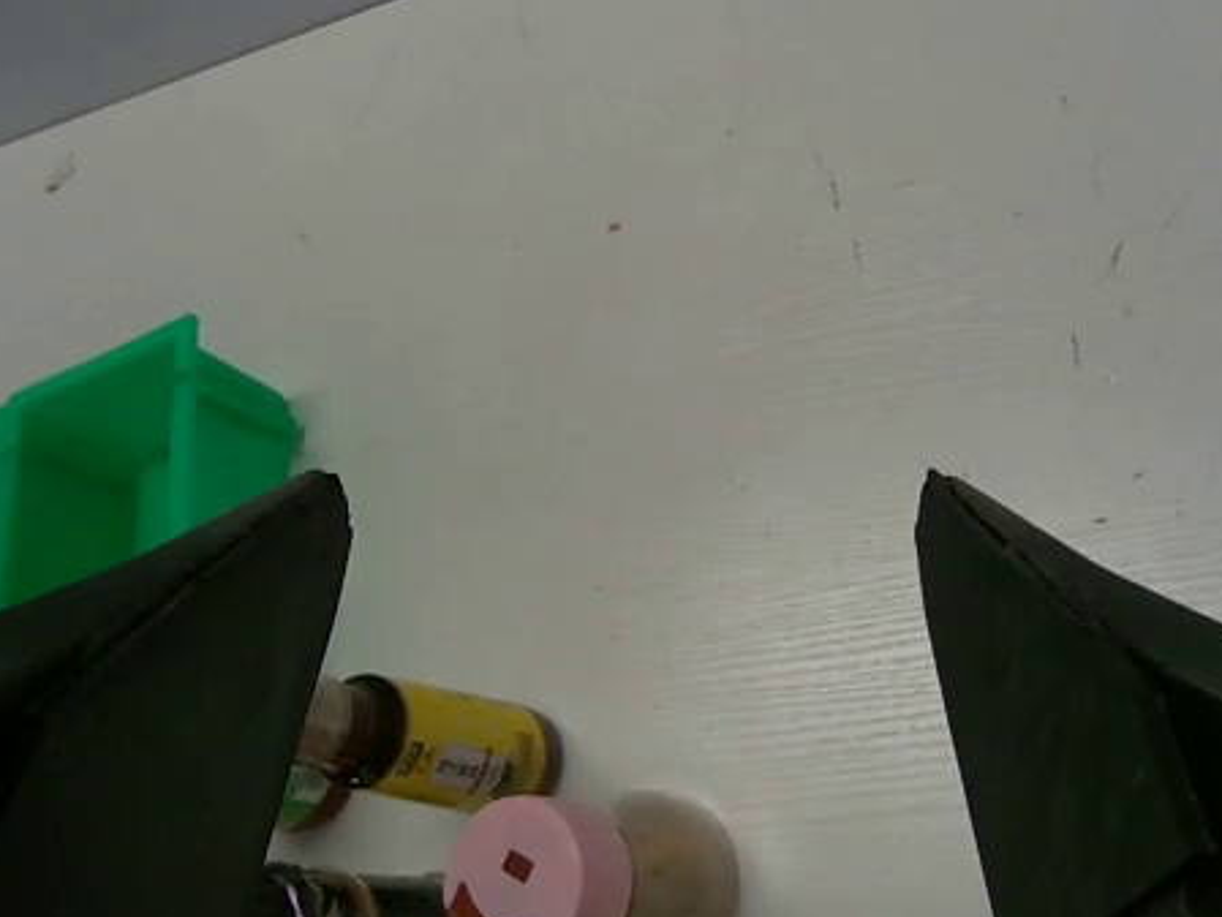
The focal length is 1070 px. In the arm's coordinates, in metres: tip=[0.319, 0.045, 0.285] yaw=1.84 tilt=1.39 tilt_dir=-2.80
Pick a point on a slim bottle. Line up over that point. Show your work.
Slim bottle: pixel (447, 746)
Where the gripper would land: (970, 767)
Offset right in the picture ≈ -0.165 m
Offset up in the picture ≈ 0.006 m
Picture right, in the arm's axes = (cos(yaw), sin(yaw)) = (cos(1.84), sin(1.84)) = (-0.266, 0.964)
Picture up, in the arm's axes = (-sin(yaw), cos(yaw)) = (-0.964, -0.266)
Move = offset right × picture right + offset up × picture up = -0.165 × (-0.266, 0.964) + 0.006 × (-0.964, -0.266) = (0.038, -0.161) m
Goal = tip + move = (0.319, 0.045) + (0.038, -0.161) = (0.357, -0.116) m
Length of the move = √(0.038² + (-0.161)²) = 0.165 m
Lined up before moving (within 0.02 m)? 0.165 ≥ 0.02, so no
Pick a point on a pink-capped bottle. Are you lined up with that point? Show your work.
Pink-capped bottle: pixel (534, 891)
Where the gripper would land: (970, 767)
Offset right in the picture ≈ -0.110 m
Offset up in the picture ≈ -0.041 m
Picture right, in the arm's axes = (cos(yaw), sin(yaw)) = (cos(1.84), sin(1.84)) = (-0.266, 0.964)
Picture up, in the arm's axes = (-sin(yaw), cos(yaw)) = (-0.964, -0.266)
Move = offset right × picture right + offset up × picture up = -0.110 × (-0.266, 0.964) + (-0.041) × (-0.964, -0.266) = (0.069, -0.095) m
Goal = tip + move = (0.319, 0.045) + (0.069, -0.095) = (0.388, -0.050) m
Length of the move = √(0.069² + (-0.095)²) = 0.117 m
Lined up (within 0.02 m)? 0.117 ≥ 0.02, so no
